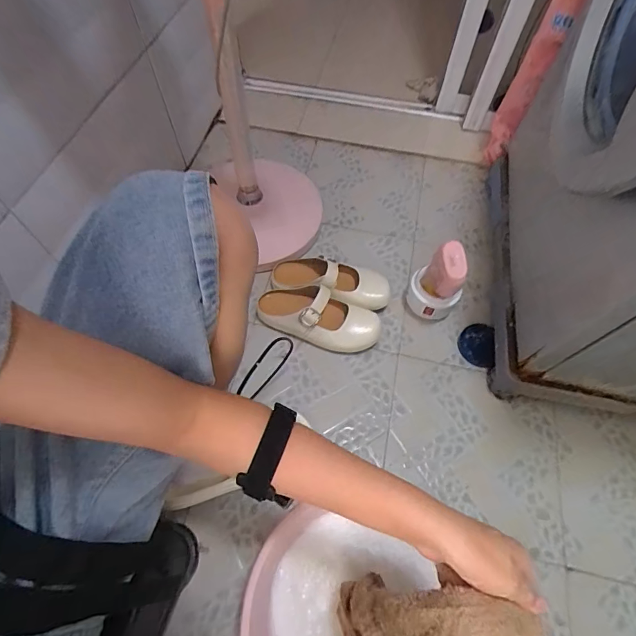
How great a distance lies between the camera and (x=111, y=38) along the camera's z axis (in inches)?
27.68

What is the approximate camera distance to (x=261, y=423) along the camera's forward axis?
0.33m

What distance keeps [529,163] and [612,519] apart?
27.37 inches

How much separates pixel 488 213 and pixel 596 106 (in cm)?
40.9

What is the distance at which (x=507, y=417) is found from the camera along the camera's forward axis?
73.3 centimetres

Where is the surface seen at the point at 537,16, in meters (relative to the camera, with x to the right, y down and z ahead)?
(0.488, -0.669, 0.871)

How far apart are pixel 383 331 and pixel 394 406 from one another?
0.522 feet

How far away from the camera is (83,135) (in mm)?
873

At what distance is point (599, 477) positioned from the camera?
2.257 feet

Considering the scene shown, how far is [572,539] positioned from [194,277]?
2.396 ft

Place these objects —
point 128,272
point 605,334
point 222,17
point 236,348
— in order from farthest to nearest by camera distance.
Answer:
1. point 222,17
2. point 605,334
3. point 236,348
4. point 128,272

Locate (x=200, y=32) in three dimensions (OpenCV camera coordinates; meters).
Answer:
(-0.201, -0.491, 0.673)

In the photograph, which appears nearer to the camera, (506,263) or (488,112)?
(506,263)

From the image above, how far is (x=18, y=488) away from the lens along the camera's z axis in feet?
0.97

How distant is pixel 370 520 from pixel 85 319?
269mm

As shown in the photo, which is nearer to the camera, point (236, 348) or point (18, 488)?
point (18, 488)

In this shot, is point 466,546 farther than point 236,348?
No

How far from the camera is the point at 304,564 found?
575mm

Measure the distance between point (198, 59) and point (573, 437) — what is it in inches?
40.18

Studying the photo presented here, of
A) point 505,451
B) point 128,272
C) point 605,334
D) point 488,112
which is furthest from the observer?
point 488,112

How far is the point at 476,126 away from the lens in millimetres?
1083

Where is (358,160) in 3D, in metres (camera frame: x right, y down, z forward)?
(0.106, -0.411, 1.024)

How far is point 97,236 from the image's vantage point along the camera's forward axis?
279 millimetres
